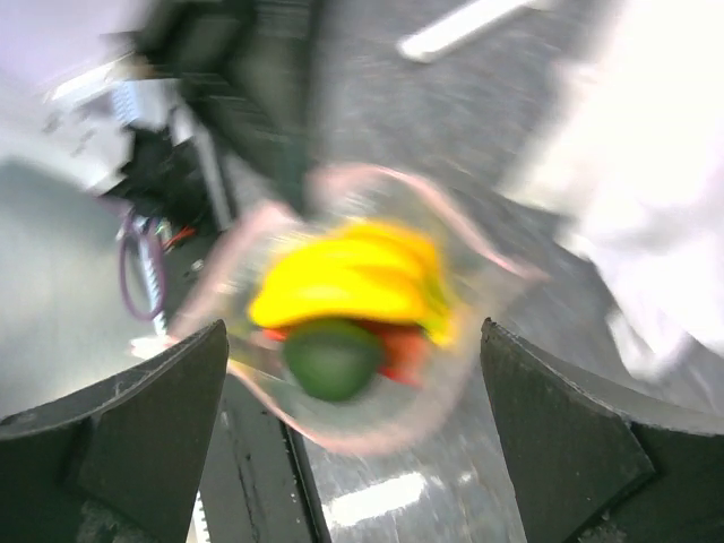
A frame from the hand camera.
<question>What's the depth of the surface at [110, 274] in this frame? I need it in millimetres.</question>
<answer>About 598 mm from the camera.</answer>
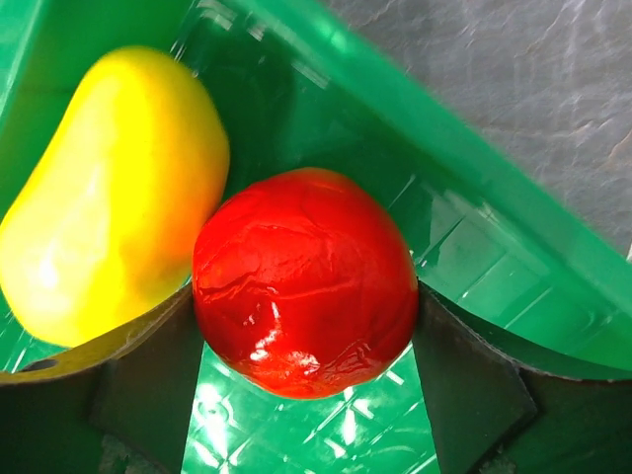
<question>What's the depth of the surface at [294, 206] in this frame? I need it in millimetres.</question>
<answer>About 105 mm from the camera.</answer>
